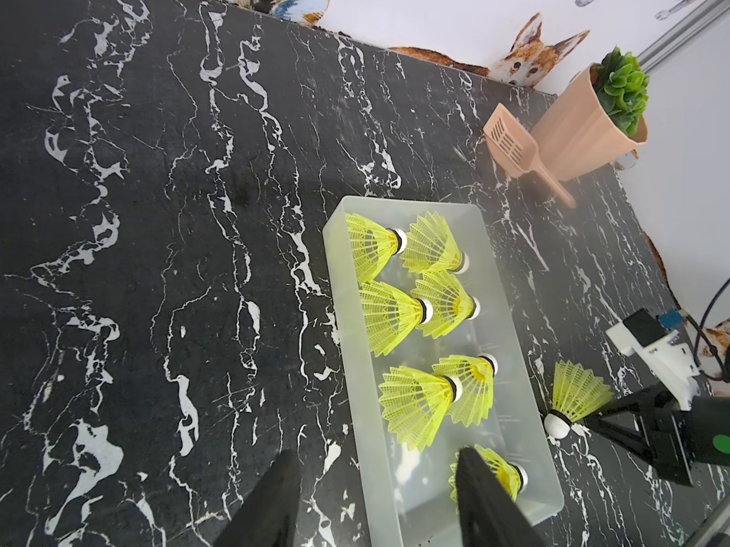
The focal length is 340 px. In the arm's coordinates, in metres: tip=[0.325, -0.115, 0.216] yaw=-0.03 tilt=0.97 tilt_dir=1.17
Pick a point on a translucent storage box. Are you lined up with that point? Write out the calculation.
Translucent storage box: pixel (361, 440)
Spot straight below the gripper: (258, 444)
Gap right in the image ≈ 0.080 m
Gap up in the image ≈ 0.001 m
Image right, in the arm's axes = (cos(yaw), sin(yaw)) = (cos(-0.03), sin(-0.03)) = (1.000, -0.030)
Image up, in the arm's axes = (-sin(yaw), cos(yaw)) = (0.030, 1.000)
Move = gap right × image right + gap up × image up = 0.080 × (1.000, -0.030) + 0.001 × (0.030, 1.000) = (0.080, -0.001) m
New position = tip + move = (0.325, -0.115) + (0.080, -0.001) = (0.405, -0.116) m
Length of the move = √(0.080² + (-0.001)²) = 0.080 m
Lined up (within 0.02 m)? 0.080 ≥ 0.02, so no
